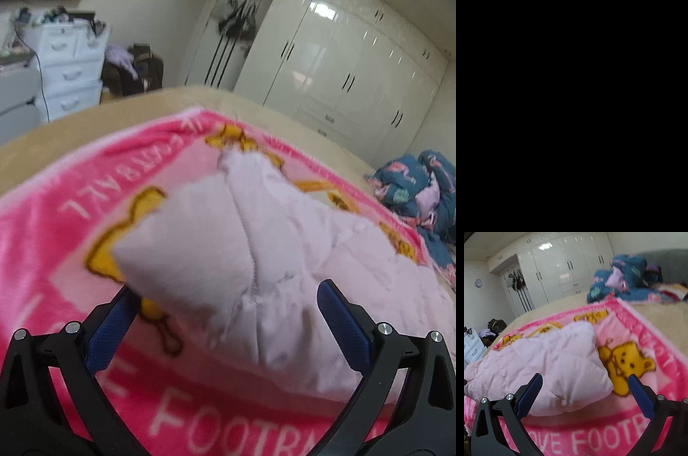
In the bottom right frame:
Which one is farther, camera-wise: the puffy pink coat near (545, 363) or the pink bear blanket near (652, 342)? That would be the pink bear blanket.
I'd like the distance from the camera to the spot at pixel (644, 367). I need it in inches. Approximately 8.1in.
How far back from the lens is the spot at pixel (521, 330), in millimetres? Roughly 772mm from the viewpoint.
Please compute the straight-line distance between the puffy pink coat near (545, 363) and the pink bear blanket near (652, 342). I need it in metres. Somewhere around 0.311m.
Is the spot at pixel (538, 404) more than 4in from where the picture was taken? Yes.
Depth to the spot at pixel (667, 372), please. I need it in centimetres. That's 17.1cm.
